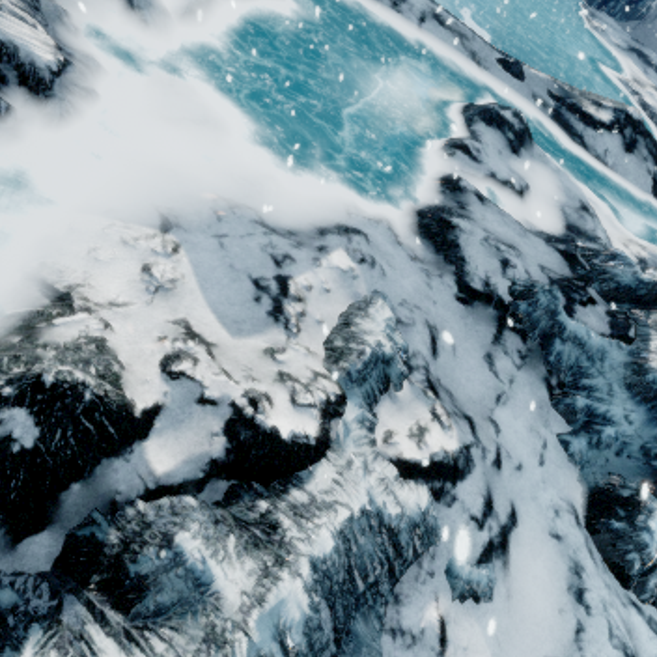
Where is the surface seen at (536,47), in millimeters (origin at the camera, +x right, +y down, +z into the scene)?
(6289, -8498, 16780)

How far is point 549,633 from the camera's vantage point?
181 inches

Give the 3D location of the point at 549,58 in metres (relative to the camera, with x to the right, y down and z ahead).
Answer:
(6.70, -8.18, 16.85)

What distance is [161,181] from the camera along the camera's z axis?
5029 millimetres

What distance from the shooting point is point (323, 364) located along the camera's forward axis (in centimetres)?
446

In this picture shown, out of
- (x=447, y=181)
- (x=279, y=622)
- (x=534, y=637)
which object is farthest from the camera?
(x=447, y=181)

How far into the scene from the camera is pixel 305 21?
28.2 feet

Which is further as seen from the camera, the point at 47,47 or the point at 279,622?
the point at 47,47

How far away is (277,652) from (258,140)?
4862 millimetres

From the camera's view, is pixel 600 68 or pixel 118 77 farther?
pixel 600 68

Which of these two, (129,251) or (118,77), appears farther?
(118,77)

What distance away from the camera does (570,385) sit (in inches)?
242

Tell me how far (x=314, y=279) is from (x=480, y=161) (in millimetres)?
4754

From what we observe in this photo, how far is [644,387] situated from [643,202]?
8.25m

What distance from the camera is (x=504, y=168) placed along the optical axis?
895 cm

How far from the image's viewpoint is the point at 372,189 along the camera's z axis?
713 cm

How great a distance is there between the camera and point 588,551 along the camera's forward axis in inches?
204

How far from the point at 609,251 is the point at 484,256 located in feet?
7.36

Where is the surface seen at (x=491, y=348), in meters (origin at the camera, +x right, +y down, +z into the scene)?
(1.64, 0.16, 5.97)

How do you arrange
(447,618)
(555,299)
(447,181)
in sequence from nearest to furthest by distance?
(447,618)
(555,299)
(447,181)

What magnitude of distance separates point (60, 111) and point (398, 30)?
25.3 ft

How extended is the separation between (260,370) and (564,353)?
3.59 meters

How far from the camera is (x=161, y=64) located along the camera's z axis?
5.96 m
